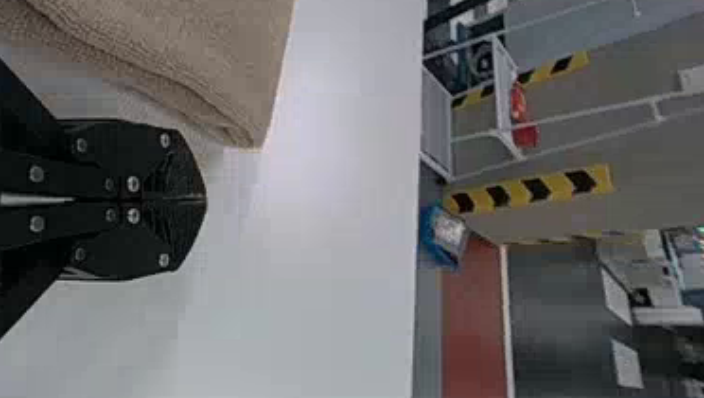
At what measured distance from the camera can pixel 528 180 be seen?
1990 millimetres

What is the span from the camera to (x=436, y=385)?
2118 mm

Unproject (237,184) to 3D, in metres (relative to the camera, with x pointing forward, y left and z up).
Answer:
(0.264, 0.074, 0.009)

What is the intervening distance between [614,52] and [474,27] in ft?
2.744

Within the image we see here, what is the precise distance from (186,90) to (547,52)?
2.340 m

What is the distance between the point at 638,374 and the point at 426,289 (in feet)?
20.710

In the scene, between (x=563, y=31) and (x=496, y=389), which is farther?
(x=496, y=389)

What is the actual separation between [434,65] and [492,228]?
100.6 cm

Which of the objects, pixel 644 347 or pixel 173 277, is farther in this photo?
pixel 644 347

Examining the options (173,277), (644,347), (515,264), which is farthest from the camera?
(644,347)

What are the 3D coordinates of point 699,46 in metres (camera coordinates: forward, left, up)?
(1.725, -1.442, 0.634)

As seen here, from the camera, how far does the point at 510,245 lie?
10.432ft

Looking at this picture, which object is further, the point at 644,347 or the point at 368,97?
the point at 644,347

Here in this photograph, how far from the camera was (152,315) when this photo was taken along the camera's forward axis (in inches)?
8.19

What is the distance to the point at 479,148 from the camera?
217.8cm

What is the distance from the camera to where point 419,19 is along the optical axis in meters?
0.517

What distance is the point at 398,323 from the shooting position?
0.372m

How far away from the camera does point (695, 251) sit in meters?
10.386

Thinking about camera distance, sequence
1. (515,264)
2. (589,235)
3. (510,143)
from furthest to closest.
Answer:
(515,264)
(589,235)
(510,143)

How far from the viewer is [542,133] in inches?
80.41

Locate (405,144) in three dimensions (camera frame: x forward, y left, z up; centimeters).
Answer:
(43.5, -5.6, 5.7)

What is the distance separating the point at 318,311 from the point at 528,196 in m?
1.924

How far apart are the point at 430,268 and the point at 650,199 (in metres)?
1.070
